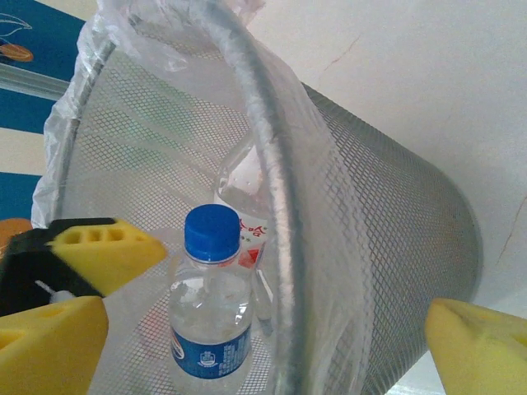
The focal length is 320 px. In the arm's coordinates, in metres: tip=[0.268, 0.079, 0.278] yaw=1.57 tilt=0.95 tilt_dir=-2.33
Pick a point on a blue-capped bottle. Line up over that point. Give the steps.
Blue-capped bottle: at (210, 321)
Going straight down, the gripper lands at: (455, 270)
Gap right in the image ≈ -0.088 m
Gap up in the image ≈ -0.026 m
Image right, in the arm's axes = (cos(yaw), sin(yaw)) = (cos(1.57), sin(1.57)) = (0.001, 1.000)
Image up, in the arm's axes = (-sin(yaw), cos(yaw)) = (-1.000, 0.001)
Move = gap right · image right + gap up · image up = -0.088 · (0.001, 1.000) + (-0.026) · (-1.000, 0.001) = (0.026, -0.088) m
New position = tip + move = (0.268, 0.079) + (0.026, -0.088) = (0.294, -0.009) m
Distance to move = √(0.026² + (-0.088)²) = 0.092 m
Already lined up (within 0.02 m)? 0.092 ≥ 0.02, so no
